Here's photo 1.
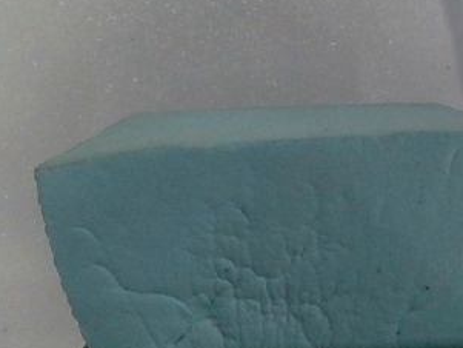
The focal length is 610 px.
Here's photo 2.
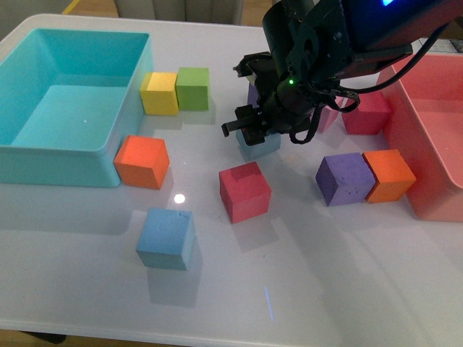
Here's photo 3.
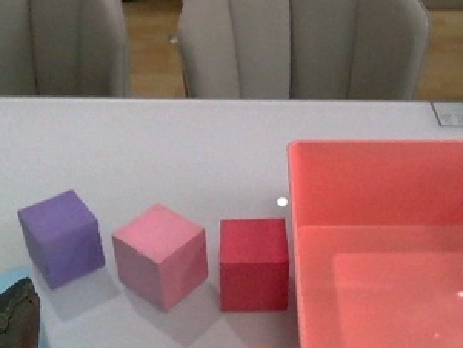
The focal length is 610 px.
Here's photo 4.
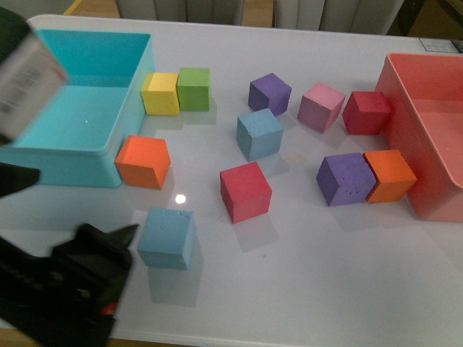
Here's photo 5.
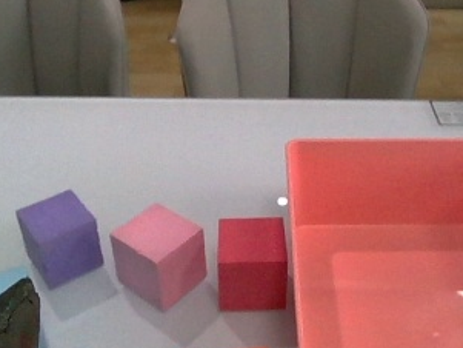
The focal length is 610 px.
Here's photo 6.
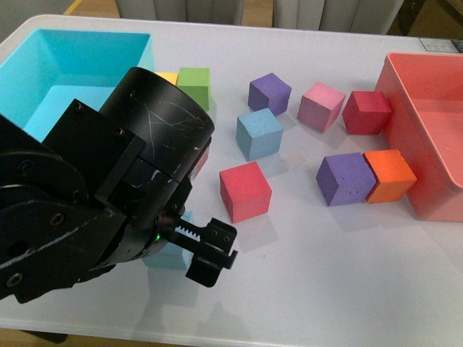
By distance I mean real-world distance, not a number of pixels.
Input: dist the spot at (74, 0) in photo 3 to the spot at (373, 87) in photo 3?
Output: 56.0 centimeters
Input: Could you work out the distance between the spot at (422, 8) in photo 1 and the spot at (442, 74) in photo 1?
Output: 1.6 centimeters
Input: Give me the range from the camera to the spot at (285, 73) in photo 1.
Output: 13.9 centimeters
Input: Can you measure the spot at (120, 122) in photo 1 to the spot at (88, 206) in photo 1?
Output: 6.6 centimeters
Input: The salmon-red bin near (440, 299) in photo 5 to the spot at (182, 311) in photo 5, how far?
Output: 23.9 centimeters
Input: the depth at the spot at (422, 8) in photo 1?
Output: 13.7 centimeters
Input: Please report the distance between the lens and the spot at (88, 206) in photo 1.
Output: 7.0 centimeters
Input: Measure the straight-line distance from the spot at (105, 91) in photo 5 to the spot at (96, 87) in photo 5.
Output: 2.1 centimeters
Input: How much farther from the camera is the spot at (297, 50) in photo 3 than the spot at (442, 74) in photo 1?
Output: 98.2 centimeters
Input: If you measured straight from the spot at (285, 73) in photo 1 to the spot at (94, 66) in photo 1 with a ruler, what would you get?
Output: 4.3 centimeters
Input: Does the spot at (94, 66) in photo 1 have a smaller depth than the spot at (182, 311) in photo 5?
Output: yes
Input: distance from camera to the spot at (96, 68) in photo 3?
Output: 113.1 centimeters
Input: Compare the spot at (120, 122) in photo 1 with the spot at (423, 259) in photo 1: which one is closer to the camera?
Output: the spot at (423, 259) in photo 1
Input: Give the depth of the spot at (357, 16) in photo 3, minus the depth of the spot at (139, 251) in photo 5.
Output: 54.0 centimeters
